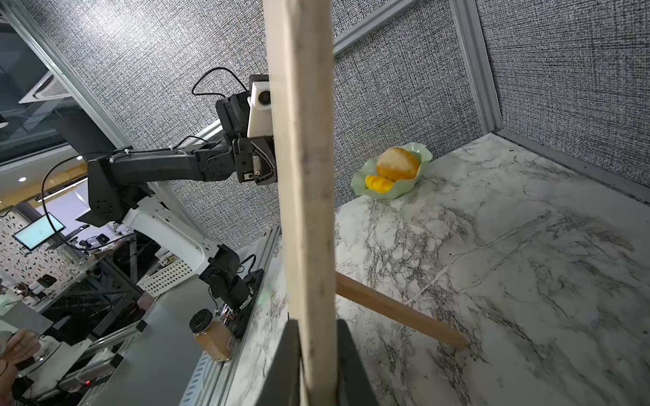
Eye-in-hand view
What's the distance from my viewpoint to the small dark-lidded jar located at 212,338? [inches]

~19.9 inches

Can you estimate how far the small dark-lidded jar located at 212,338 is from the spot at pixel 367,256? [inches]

~14.2 inches

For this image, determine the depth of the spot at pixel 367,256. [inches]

~22.6 inches

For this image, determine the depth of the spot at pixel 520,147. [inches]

~23.3 inches

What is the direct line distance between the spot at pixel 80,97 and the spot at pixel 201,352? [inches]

~31.6 inches

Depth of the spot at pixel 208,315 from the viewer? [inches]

~20.3 inches

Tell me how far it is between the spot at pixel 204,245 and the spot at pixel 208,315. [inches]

~5.8 inches

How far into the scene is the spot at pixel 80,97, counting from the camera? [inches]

~29.2 inches

